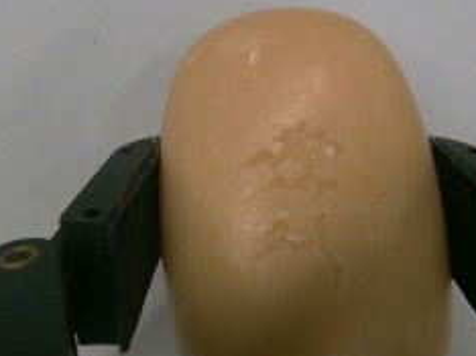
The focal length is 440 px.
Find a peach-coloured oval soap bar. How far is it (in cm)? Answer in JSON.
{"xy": [304, 230], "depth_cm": 7.5}
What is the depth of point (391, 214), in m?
0.078
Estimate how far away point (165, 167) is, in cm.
8.8
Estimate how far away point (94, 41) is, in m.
0.137
